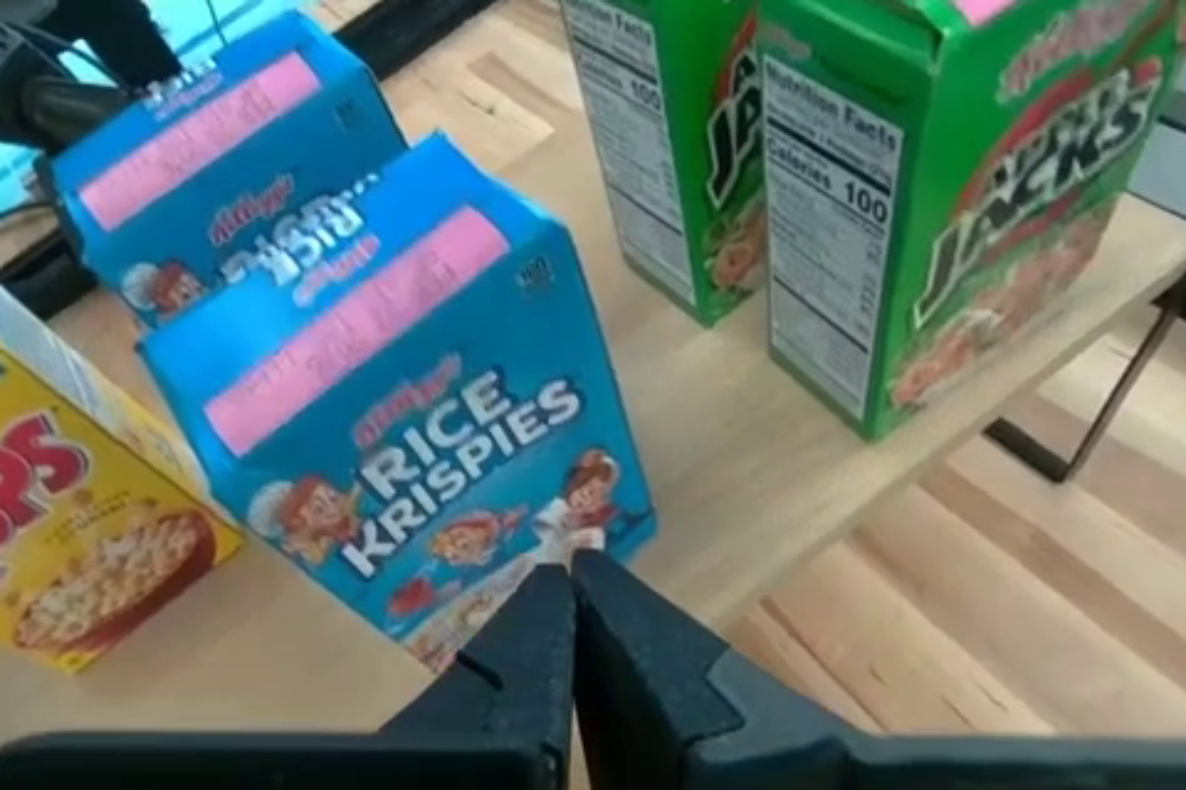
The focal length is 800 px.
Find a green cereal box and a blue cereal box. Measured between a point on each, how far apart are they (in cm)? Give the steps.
Green cereal box: pixel (962, 109), depth ≈ 13.4 cm
Blue cereal box: pixel (391, 391), depth ≈ 13.2 cm
Difference in the image plane ≈ 10.7 cm
Depth difference = 13.4 − 13.2 = 0.2 cm
Straight-line distance = √(difference in the image plane² + depth difference²) = √(10.7² + 0.2²) = 10.7 cm
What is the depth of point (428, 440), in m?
0.146
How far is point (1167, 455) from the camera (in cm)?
33.2
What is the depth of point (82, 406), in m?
0.205
